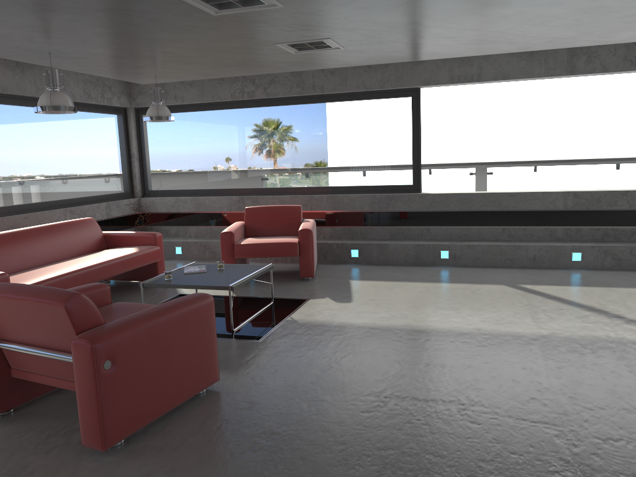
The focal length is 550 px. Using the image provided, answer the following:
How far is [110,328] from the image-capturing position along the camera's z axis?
9.91 feet

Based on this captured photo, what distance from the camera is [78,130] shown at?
8131 mm

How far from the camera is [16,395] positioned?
354cm

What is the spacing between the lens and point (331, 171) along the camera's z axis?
843 cm

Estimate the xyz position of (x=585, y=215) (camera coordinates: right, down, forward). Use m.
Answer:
(3.55, -0.30, 7.32)

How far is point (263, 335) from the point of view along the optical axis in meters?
4.92

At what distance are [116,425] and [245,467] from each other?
30.0 inches

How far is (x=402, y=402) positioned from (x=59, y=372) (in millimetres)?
2085

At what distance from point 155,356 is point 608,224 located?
6.31 meters

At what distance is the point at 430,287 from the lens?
6.38 meters

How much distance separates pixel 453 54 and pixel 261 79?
3171 mm

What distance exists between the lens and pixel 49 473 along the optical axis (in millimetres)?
2835

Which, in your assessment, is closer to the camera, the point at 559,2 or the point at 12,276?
the point at 559,2

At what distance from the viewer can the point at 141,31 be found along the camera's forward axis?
458 centimetres

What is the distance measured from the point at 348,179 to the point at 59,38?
181 inches

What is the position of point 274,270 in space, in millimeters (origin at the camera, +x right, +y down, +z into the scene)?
(-602, 446, 7687)

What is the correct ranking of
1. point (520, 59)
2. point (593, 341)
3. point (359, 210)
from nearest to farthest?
1. point (593, 341)
2. point (520, 59)
3. point (359, 210)

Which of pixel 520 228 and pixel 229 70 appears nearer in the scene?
pixel 229 70

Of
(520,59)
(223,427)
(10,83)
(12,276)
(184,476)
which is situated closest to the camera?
(184,476)

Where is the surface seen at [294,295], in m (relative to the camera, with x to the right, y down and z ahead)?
(-0.26, 0.65, 6.24)

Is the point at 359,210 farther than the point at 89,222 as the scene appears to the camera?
Yes

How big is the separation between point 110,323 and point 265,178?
5855mm

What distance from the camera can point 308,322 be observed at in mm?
5244
